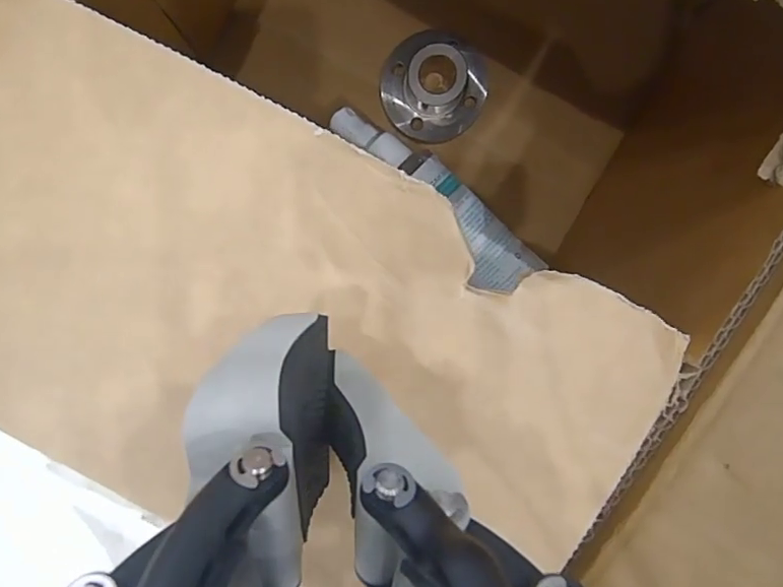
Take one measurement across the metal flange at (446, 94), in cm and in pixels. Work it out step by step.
Actual size ≈ 5.8 cm
Edges: (383, 67), (482, 110)
Size in the image = √((482 - 383)² + (110 - 67)²) = 108 px
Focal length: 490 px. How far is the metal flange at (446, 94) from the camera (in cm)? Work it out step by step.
Distance = focal length · actual size / size in the image = 490 · 5.8 / 108 = 26.3 cm
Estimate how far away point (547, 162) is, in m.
0.265
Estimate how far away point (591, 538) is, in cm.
13.6
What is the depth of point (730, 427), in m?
0.121
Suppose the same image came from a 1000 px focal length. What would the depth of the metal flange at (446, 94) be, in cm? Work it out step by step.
Distance = focal length · actual size / size in the image = 1000 · 5.8 / 108 = 53.7 cm
